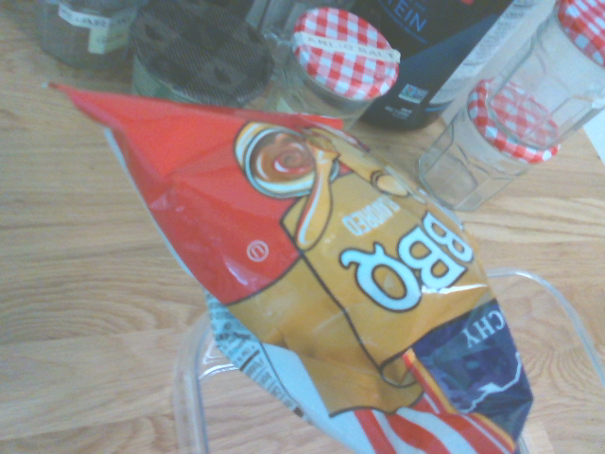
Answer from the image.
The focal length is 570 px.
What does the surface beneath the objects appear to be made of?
It appears to be made of light brown wood.
Which of these is closer to the viewer: the point at x=517, y=296 or the point at x=0, y=211?
point at x=0, y=211
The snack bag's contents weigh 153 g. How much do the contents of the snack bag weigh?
The contents of the snack bag weigh 153 g.
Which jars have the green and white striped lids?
None do; the patterned lids on the jars are red and white checked.
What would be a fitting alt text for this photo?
A colourful snack bag rests over a clear container on a wooden surface, with several jars behind it.
